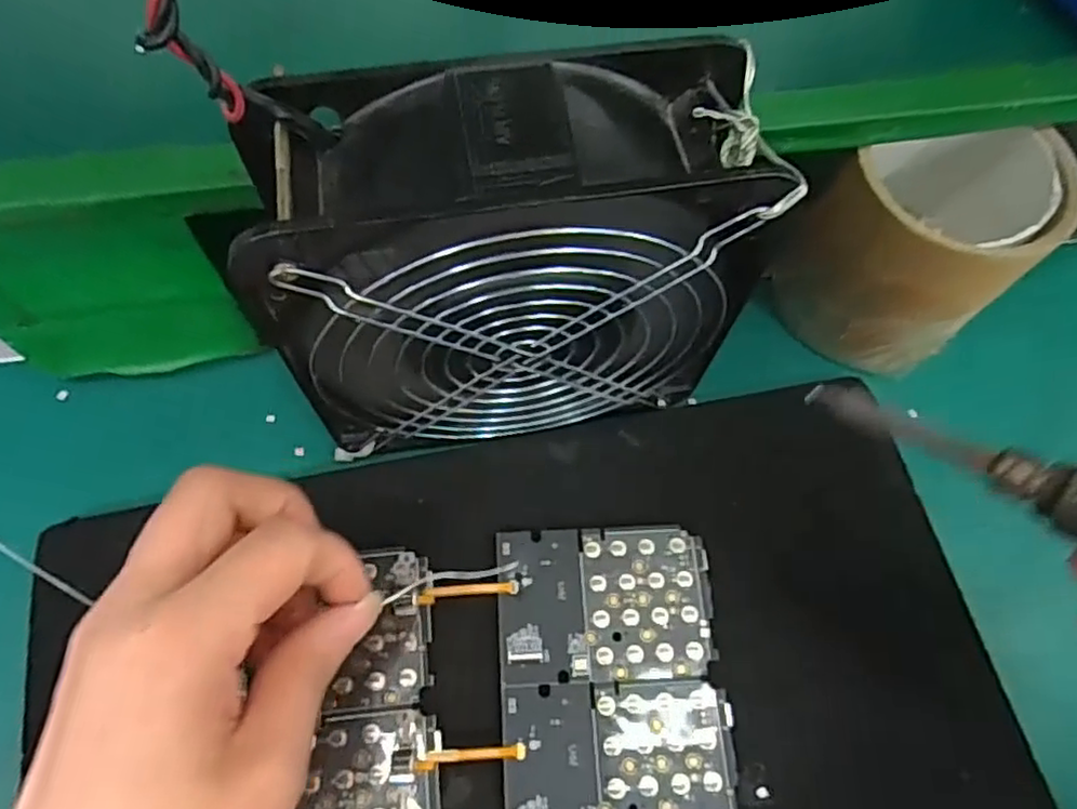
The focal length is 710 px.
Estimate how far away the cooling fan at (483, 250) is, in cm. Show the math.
Edge pixels: (225, 258), (803, 199)
Real size ≈ 19.9 cm
Apparent size = √((803 - 225)² + (258 - 199)²) = 581 px
Distance from the camera = focal length · real size / apparent size = 710 · 19.9 / 581 = 24.3 cm
